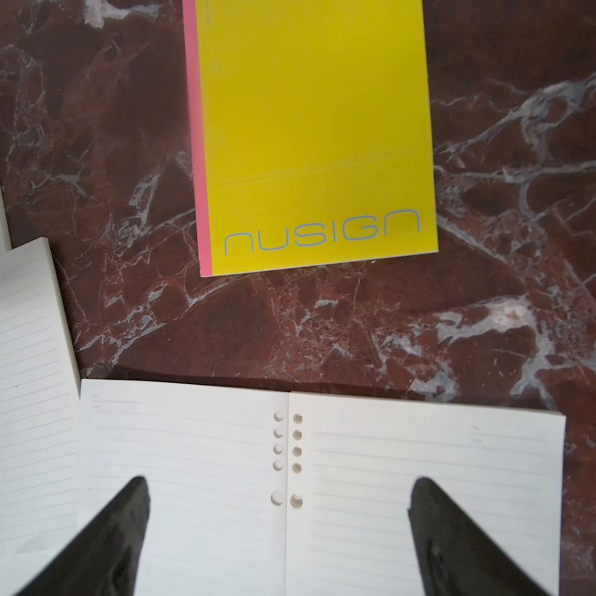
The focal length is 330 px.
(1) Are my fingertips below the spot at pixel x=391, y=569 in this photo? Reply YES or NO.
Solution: NO.
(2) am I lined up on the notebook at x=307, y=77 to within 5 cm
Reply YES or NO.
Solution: NO
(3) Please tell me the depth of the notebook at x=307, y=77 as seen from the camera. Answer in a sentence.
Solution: The photo places the notebook at x=307, y=77 at a depth of 21.2 cm.
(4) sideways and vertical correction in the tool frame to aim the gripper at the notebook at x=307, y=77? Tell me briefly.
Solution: Move 1.6 cm right and 11.1 cm up.
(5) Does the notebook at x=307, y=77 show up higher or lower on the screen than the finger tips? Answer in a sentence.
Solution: In the photo, the notebook at x=307, y=77 appears higher than the finger tips.
